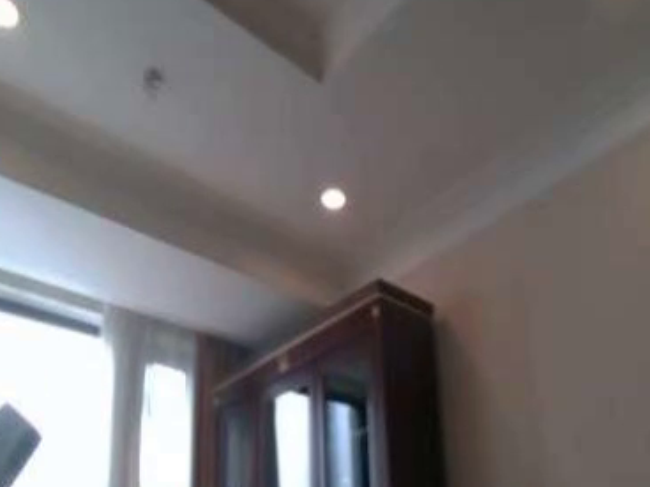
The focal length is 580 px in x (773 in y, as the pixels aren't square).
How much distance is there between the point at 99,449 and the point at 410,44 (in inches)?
108.18

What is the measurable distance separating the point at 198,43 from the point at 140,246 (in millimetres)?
1016

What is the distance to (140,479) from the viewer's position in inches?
142.47

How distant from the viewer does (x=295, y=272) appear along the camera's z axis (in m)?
3.52

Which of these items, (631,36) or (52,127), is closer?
(631,36)

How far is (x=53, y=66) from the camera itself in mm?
2382

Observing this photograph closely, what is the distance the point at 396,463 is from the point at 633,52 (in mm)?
1614

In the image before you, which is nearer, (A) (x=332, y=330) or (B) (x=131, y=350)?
(A) (x=332, y=330)

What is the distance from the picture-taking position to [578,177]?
2559 mm

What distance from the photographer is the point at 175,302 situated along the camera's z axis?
3.55 m

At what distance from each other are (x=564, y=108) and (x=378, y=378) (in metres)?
1.23

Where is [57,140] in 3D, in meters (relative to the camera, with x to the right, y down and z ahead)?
(-1.221, -0.349, 2.676)

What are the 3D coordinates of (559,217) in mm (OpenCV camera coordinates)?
(1054, -84, 2590)

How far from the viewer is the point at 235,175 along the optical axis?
2964mm

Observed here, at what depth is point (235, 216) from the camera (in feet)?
10.64

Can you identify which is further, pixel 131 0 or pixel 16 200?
pixel 16 200

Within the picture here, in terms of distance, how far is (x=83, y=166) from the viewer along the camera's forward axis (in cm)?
275.0

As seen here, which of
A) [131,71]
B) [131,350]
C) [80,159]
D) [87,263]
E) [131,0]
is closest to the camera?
[131,0]

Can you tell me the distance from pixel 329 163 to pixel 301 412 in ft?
3.35

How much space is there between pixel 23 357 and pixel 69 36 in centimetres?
198.3

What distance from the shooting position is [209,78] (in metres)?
2.43

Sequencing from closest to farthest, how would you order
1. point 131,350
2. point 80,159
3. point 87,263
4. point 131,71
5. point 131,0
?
point 131,0 → point 131,71 → point 80,159 → point 87,263 → point 131,350

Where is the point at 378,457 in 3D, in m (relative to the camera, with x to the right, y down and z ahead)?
(0.241, 0.720, 2.511)
